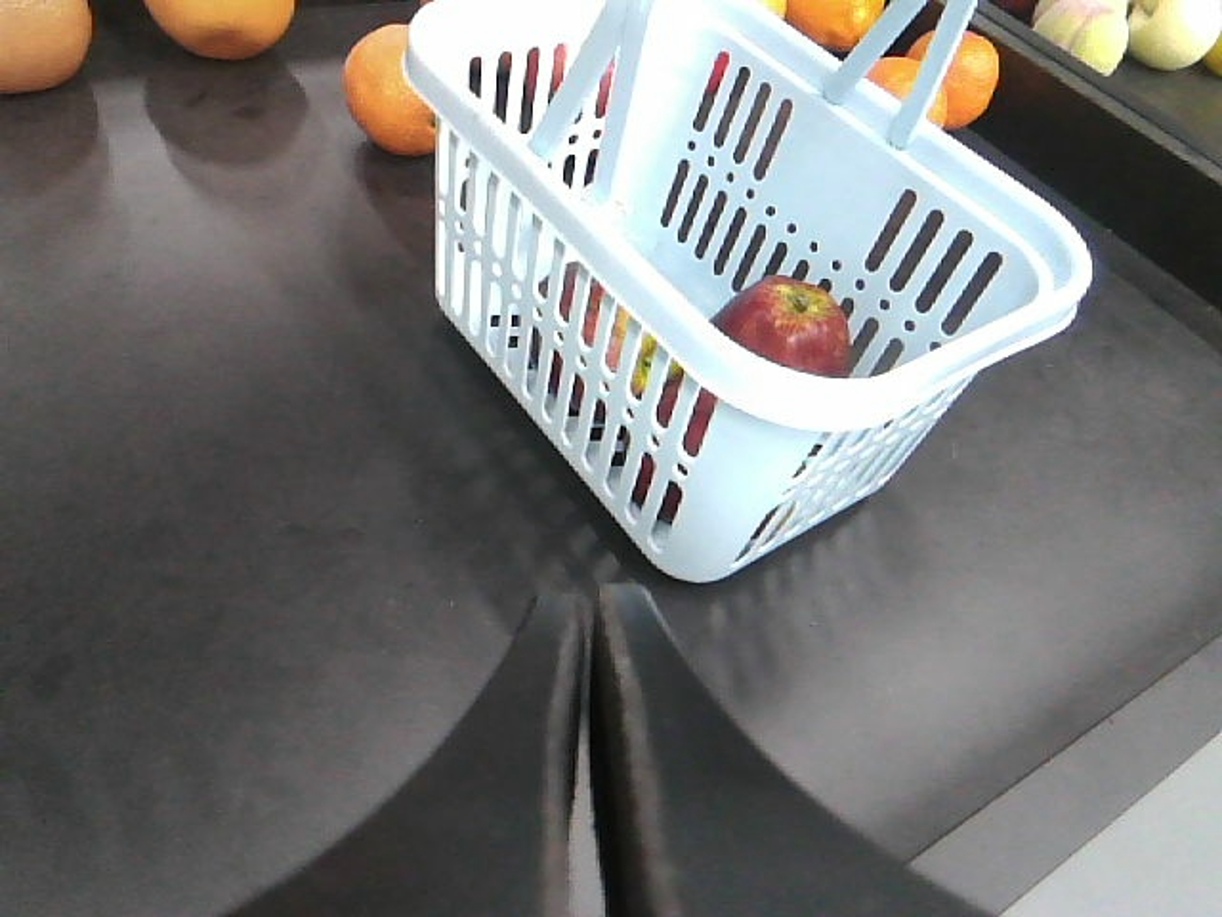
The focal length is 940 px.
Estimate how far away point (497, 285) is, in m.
0.447
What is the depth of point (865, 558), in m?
0.472
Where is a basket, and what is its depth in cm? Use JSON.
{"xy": [646, 157], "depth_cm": 56.5}
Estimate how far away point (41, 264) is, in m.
0.508
